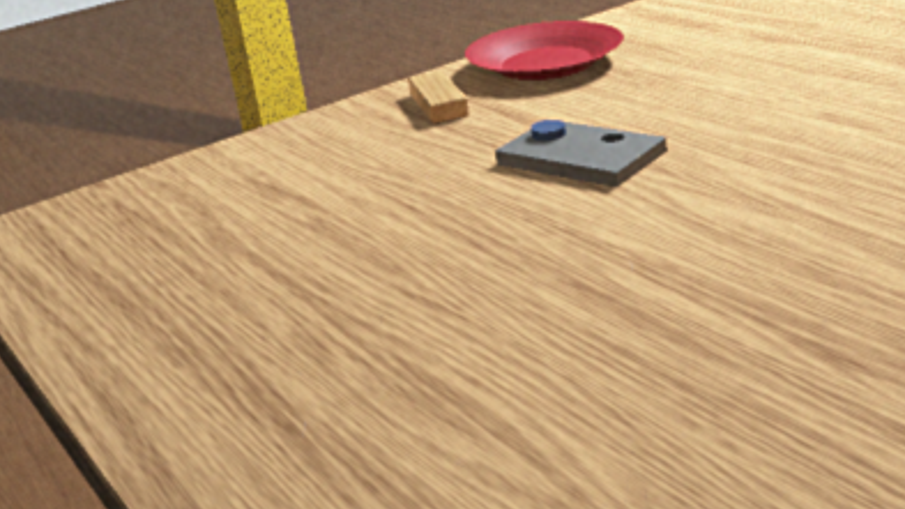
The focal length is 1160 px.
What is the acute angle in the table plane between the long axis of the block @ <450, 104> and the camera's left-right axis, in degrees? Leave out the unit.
75
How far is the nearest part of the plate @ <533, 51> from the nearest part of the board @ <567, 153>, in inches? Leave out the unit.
4
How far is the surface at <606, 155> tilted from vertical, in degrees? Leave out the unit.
88
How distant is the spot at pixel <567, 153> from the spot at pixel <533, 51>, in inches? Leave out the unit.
12
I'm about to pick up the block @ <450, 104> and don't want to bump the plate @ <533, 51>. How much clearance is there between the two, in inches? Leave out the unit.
1
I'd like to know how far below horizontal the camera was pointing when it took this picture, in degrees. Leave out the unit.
27
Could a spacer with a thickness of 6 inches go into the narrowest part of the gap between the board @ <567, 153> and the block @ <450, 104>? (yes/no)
No.
